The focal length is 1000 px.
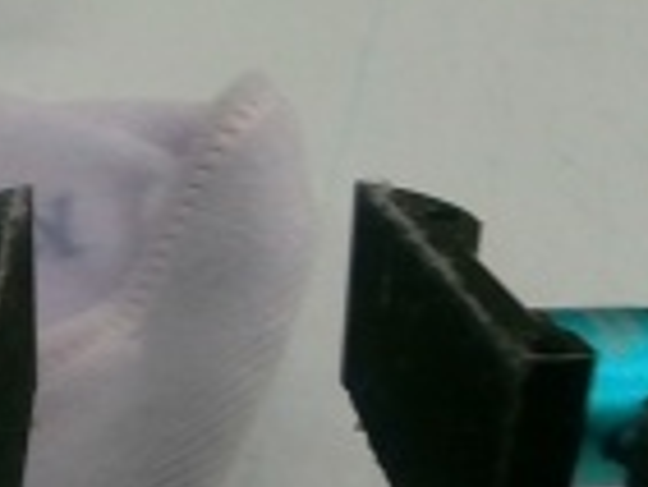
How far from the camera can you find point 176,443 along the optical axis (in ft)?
0.42

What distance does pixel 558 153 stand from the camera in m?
0.23

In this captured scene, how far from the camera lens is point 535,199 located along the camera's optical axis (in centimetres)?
21.6

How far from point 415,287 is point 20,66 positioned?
0.14 metres

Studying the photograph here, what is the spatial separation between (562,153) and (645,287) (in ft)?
0.11

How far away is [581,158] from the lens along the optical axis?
0.744 feet

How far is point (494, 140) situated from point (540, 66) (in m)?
0.03

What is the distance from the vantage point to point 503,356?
3.22 inches

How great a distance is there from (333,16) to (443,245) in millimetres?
156

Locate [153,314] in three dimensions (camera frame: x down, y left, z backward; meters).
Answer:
(0.010, 0.023, -0.136)

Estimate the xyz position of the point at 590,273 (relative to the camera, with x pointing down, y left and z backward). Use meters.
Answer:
(0.006, -0.049, -0.206)

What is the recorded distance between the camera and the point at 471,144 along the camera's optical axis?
22.3 cm

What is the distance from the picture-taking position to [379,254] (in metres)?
0.10

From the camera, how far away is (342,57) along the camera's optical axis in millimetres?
233

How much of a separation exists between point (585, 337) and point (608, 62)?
174mm

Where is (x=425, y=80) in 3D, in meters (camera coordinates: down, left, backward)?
(-0.036, -0.021, -0.233)

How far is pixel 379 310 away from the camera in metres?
0.10

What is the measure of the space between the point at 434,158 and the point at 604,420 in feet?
0.45
